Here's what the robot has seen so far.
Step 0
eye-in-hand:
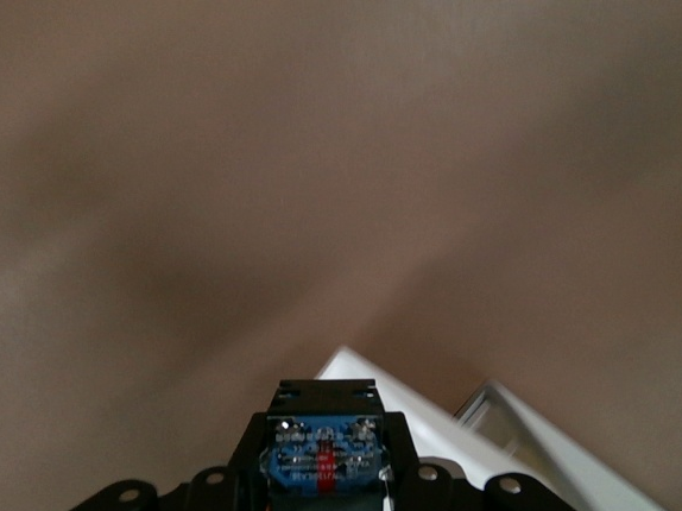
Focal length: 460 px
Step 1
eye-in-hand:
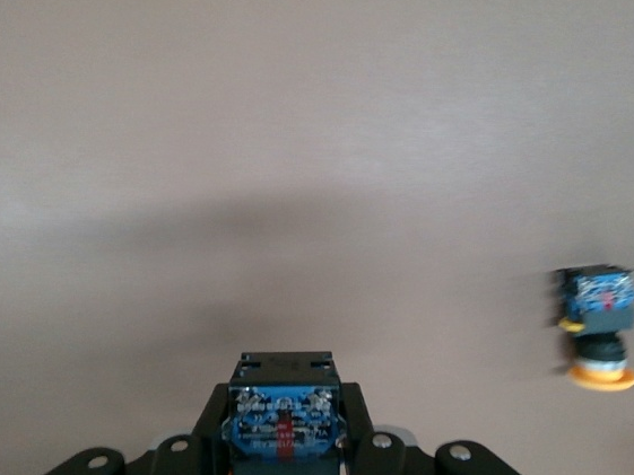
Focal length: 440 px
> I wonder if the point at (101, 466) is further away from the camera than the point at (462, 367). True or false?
false
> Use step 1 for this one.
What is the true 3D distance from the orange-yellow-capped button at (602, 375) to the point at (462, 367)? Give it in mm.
The distance is about 87 millimeters.
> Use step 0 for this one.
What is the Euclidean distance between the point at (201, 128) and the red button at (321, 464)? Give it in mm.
Straight line: 341 millimeters.
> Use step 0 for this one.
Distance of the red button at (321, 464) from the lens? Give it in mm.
I'd say 129 millimeters.
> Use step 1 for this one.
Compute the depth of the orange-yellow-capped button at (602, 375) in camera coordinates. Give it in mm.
Looks like 279 millimeters.
